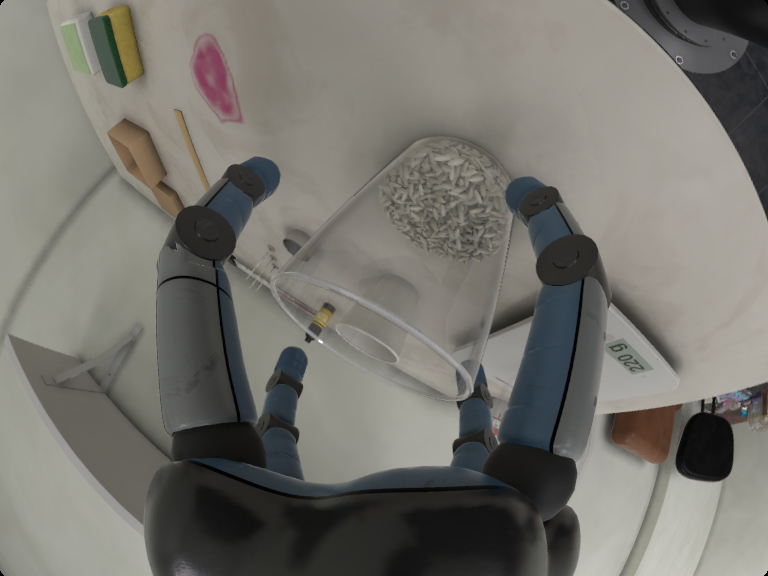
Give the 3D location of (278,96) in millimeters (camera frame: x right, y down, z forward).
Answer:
(-73, -133, 159)

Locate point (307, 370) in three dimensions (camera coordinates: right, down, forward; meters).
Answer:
(-0.153, 0.166, 0.547)

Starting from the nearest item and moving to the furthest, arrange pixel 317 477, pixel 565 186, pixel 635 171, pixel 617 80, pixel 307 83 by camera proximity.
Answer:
pixel 617 80 → pixel 635 171 → pixel 565 186 → pixel 307 83 → pixel 317 477

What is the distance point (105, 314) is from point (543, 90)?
32.69 inches

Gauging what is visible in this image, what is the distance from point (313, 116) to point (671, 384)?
36.5 centimetres

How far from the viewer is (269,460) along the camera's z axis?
3.67 inches

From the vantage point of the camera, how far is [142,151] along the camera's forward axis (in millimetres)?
289

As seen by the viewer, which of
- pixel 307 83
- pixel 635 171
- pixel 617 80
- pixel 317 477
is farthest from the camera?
pixel 317 477

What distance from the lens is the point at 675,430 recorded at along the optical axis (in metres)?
0.684

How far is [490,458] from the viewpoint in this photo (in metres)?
0.044

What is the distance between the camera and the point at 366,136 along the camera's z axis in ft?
0.530

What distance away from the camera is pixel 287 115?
6.77 inches

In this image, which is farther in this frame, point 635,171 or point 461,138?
point 461,138

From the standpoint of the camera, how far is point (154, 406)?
42.9 centimetres

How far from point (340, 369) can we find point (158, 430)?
42.6 centimetres

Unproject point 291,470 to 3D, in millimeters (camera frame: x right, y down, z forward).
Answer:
(-35, 70, 91)

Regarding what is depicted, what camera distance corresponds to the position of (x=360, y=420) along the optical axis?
1.755 feet

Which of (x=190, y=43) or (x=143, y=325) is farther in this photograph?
(x=143, y=325)

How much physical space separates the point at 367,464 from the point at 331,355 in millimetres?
239

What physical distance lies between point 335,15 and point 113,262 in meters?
0.777

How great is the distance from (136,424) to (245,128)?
621mm

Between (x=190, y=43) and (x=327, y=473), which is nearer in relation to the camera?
(x=190, y=43)

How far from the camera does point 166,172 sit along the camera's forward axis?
0.363 meters
